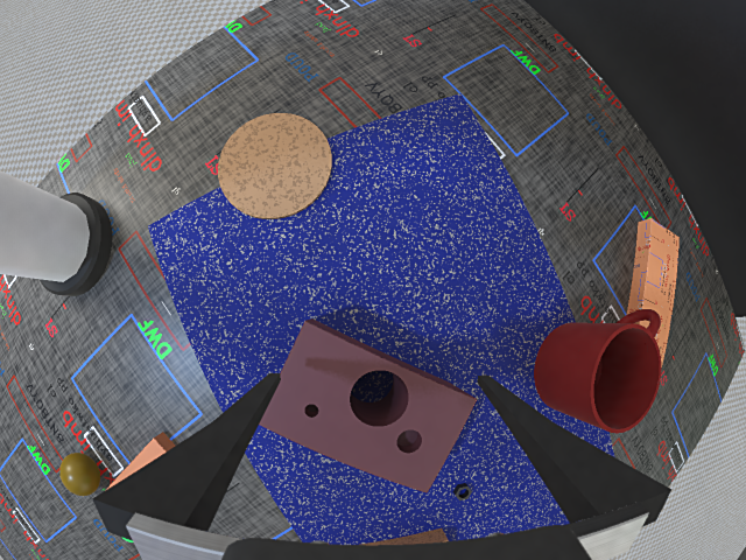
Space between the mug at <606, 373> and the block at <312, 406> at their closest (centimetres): 8 cm
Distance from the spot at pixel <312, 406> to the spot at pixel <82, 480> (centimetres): 22 cm
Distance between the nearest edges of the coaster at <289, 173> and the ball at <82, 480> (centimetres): 26 cm
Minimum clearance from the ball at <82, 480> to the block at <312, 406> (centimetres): 18 cm
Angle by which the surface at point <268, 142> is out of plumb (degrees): 90 degrees
